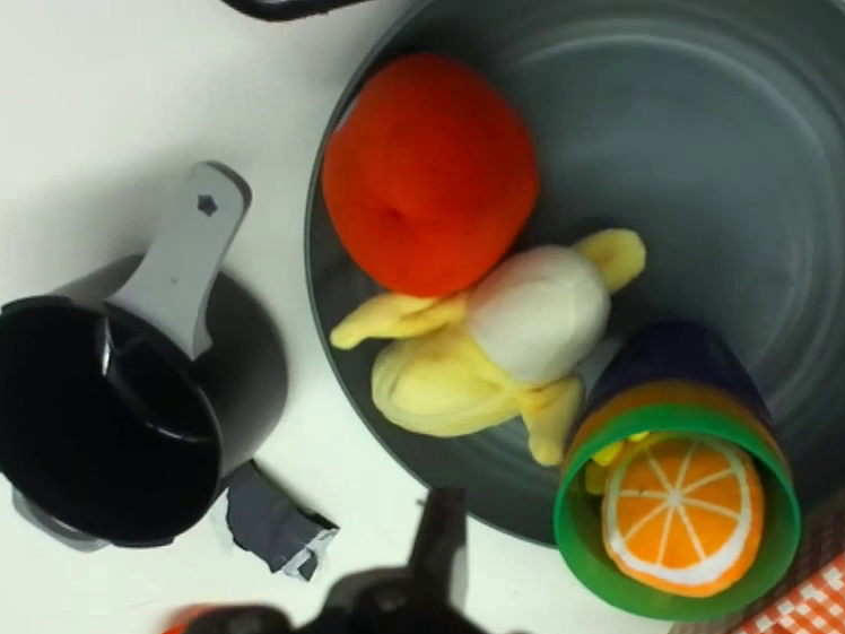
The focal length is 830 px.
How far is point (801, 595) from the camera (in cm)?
29.7
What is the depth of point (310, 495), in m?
0.443
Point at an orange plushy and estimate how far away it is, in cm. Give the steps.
Pixel: (429, 165)
Edges: (368, 274), (489, 86)
Apparent size = √((489 - 368)² + (274 - 86)²) = 224 px
Real size ≈ 7.7 cm
Depth = focal length · real size / apparent size = 830 · 7.7 / 224 = 28.5 cm
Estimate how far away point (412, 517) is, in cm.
43.7
